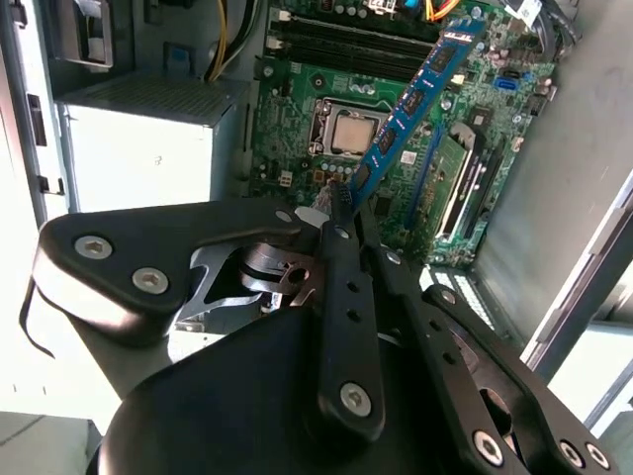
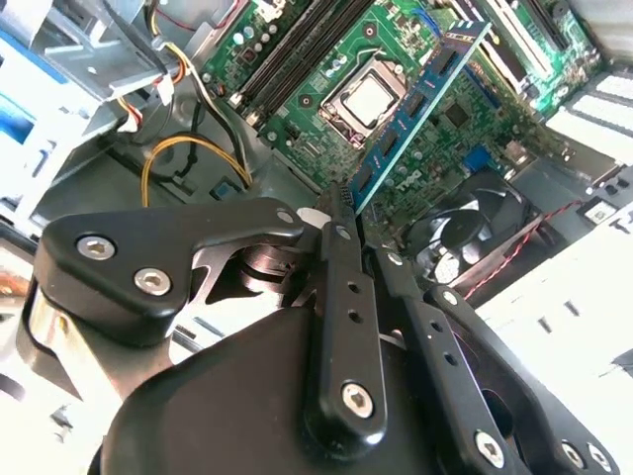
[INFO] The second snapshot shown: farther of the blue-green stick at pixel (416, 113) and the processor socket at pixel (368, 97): processor socket
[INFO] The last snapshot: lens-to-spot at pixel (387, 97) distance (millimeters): 330
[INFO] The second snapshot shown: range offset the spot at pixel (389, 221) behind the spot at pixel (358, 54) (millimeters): 78
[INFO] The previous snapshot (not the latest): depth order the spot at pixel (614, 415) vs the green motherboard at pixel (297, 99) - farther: spot at pixel (614, 415)
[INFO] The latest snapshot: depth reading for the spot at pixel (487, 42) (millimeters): 250
